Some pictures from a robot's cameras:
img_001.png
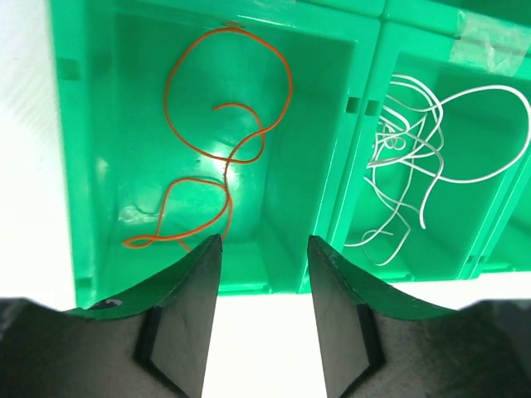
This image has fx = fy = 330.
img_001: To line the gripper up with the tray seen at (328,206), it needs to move 33 mm to the right.
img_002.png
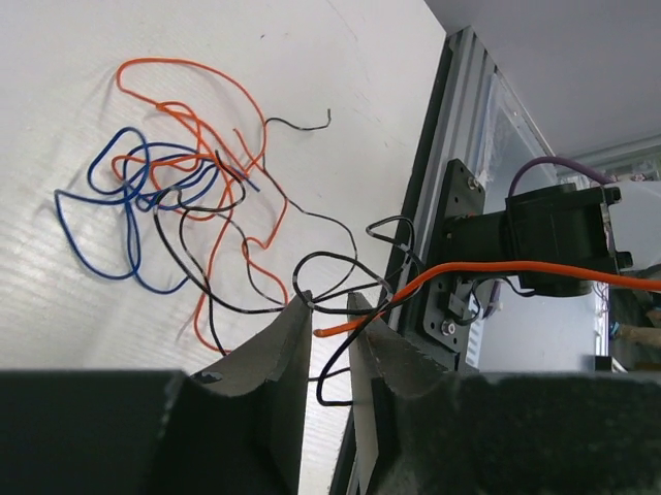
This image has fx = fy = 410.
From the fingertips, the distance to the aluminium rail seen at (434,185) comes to 302 mm.
